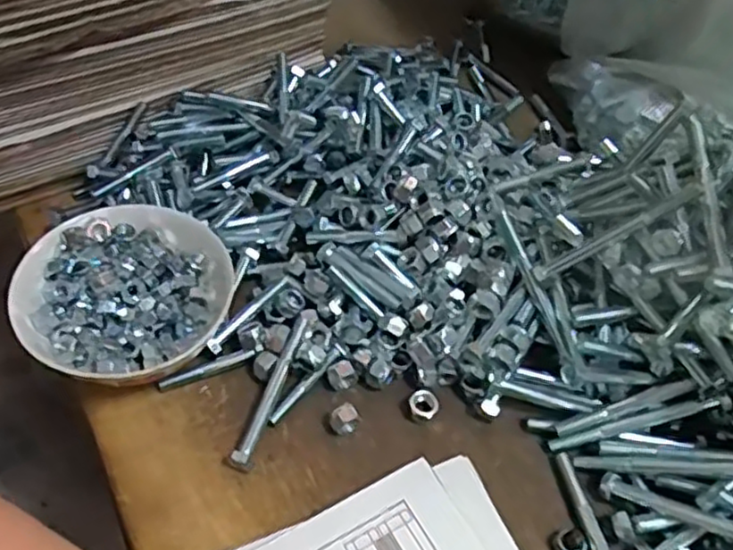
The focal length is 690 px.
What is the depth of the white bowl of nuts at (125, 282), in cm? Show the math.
Opposite edges: (7, 292), (235, 292)
True size ≈ 14.5 cm
Size in the image = 235 − 7 = 228 px
Depth = focal length × true size ÷ size in the image = 690 × 14.5 ÷ 228 = 43.9 cm
